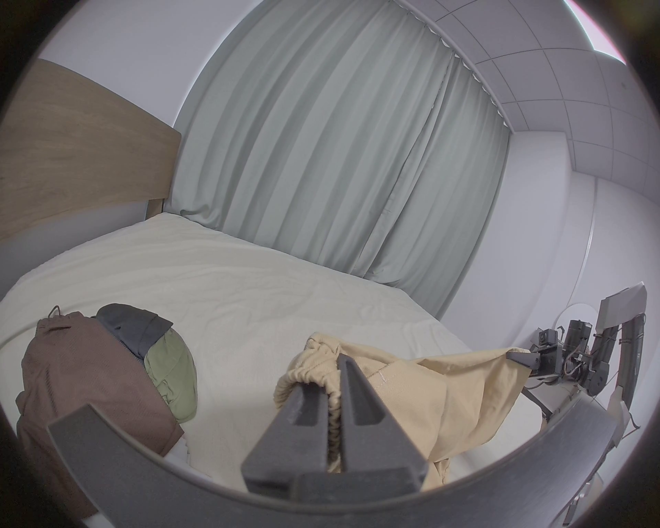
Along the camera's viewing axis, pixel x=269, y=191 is 39 in out.
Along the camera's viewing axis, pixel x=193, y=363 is 10 in out.
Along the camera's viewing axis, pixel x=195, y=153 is 29 in out.
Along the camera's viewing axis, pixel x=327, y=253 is 51 in out.
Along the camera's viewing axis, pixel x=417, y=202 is 51 in out.
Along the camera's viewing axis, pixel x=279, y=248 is 46 in out.
